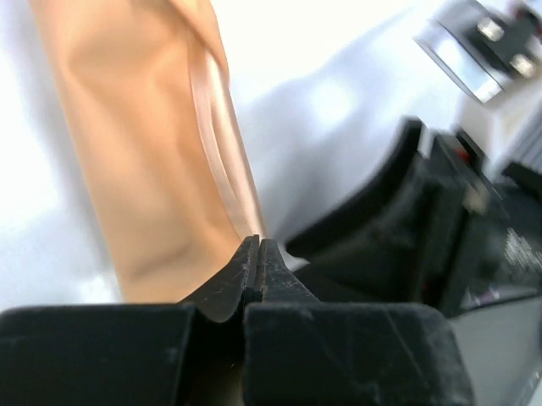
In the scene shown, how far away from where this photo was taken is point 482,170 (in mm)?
145

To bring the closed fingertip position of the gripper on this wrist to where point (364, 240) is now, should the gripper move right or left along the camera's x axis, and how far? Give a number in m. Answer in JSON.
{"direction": "right", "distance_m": 0.053}

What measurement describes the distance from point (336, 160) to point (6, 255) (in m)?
0.22

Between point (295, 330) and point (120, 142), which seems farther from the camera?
point (120, 142)

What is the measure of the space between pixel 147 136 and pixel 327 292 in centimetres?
13.0

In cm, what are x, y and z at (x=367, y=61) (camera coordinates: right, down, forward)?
(7.6, -12.0, 26.9)

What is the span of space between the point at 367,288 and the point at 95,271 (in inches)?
5.76

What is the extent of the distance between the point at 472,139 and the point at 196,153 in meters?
0.14

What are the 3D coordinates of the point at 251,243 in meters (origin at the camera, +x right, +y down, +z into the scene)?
(-0.009, 0.014, 0.133)

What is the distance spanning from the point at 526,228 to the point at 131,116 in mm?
196

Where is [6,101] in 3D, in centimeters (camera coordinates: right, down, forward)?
(-11.7, -4.6, 14.3)

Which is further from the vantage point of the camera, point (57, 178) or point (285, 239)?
point (285, 239)

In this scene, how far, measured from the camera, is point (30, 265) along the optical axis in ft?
0.52

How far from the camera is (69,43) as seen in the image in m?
0.14

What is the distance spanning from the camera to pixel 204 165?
0.624 feet

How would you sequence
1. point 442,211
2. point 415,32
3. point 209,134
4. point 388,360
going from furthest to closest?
point 415,32
point 209,134
point 442,211
point 388,360

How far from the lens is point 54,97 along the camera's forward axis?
15.3 centimetres

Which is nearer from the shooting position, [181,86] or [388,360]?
[388,360]

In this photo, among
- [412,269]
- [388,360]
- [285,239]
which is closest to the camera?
[388,360]

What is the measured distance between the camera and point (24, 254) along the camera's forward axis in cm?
15.6

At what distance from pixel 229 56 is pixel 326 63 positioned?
0.08m

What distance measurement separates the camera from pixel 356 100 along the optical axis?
26.9 centimetres

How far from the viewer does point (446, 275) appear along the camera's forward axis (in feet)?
0.51

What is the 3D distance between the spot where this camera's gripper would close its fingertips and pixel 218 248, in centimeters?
5.8

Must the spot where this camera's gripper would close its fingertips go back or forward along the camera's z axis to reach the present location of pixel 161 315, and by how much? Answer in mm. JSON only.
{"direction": "back", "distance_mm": 116}

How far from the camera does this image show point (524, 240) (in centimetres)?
15.2

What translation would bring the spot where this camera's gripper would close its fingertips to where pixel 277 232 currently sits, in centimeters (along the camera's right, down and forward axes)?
(0.9, 0.2, 9.3)
